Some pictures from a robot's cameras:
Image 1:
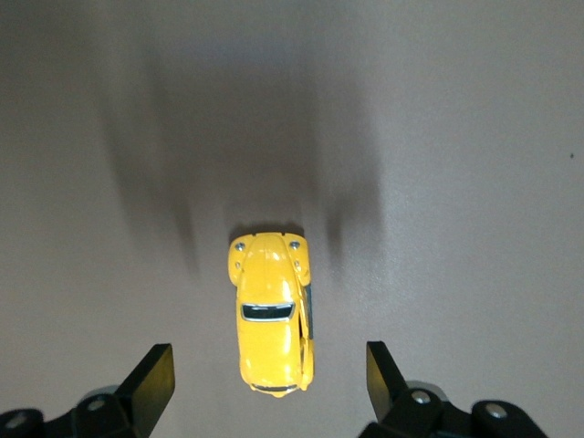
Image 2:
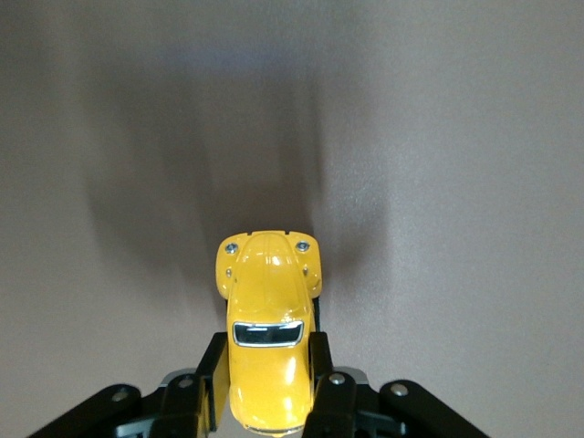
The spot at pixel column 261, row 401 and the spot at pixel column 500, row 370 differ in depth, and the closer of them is the spot at pixel column 261, row 401.
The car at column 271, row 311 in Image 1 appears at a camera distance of 18 cm.
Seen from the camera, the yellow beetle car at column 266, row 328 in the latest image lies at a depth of 13 cm.
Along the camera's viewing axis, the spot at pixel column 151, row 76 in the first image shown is 19 cm out.
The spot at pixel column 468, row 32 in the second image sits 14 cm from the camera.
